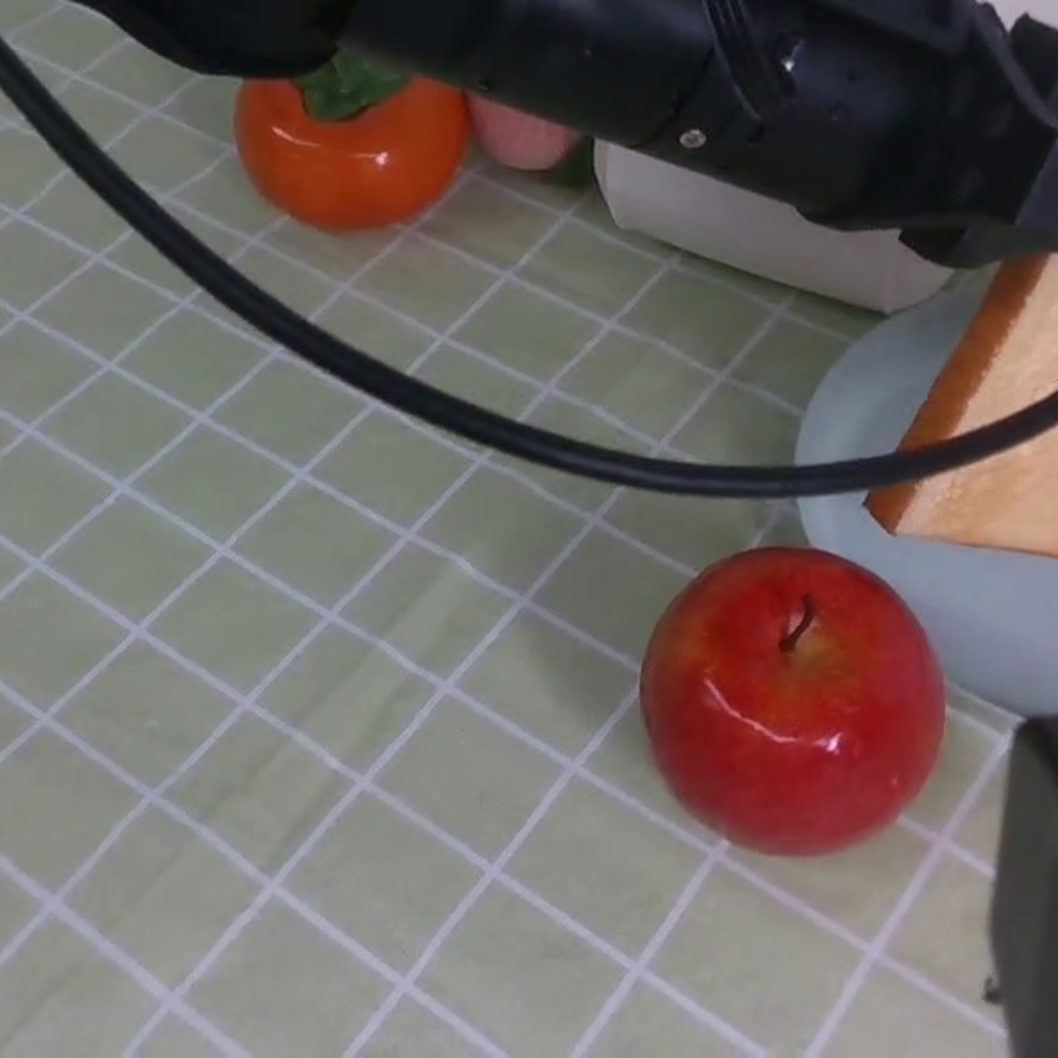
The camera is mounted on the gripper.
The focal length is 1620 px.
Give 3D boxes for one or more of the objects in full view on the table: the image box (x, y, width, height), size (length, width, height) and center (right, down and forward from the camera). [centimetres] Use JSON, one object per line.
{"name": "red apple", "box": [640, 547, 307, 309], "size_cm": [7.1, 7.0, 7.3], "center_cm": [6.9, 5.8, 44.4]}

